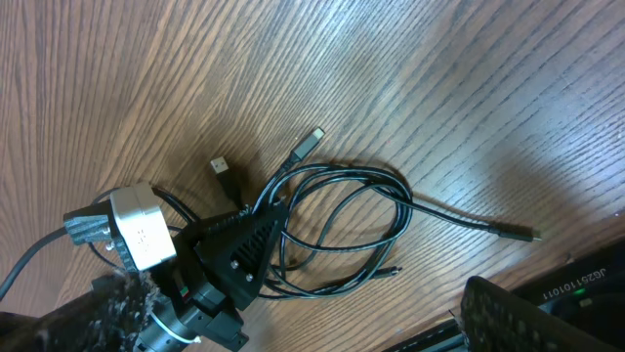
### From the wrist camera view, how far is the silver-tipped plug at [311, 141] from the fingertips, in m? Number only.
0.174

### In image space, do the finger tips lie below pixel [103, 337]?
no

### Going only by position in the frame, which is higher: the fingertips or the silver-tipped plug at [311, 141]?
the silver-tipped plug at [311, 141]

